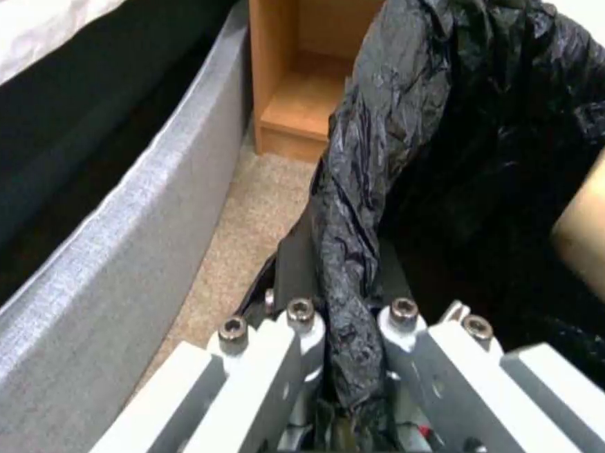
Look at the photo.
Q1. Has the spot at <111, 41> got more than 74 cm of space between it and the camera? Reply YES or NO.
A1. NO

Q2. what is distance of the spot at <440, 402> to the camera
No need to be exact.
A2. I'd estimate 8 cm.

Q3. Say which is more distant from the camera: the spot at <43, 261> or the spot at <146, 325>.
A3. That's the spot at <146, 325>.

